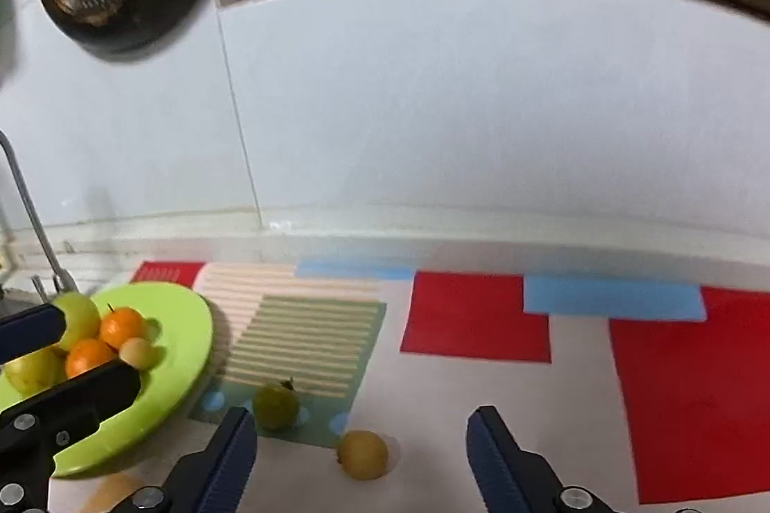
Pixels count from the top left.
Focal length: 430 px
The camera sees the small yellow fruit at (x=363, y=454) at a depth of 20.1 centimetres.
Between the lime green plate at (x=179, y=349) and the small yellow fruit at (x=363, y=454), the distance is 17.3 centimetres.
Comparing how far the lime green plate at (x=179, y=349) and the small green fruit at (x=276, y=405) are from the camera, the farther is the lime green plate.
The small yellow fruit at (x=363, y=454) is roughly 2.7 centimetres across.
